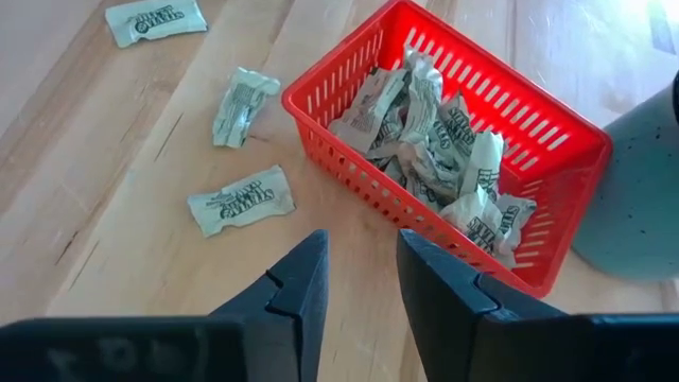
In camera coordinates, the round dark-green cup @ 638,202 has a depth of 172 mm.
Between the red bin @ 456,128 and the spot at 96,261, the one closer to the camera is the spot at 96,261.
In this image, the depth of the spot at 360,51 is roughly 198 mm.
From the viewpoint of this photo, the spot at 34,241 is 171 mm away.
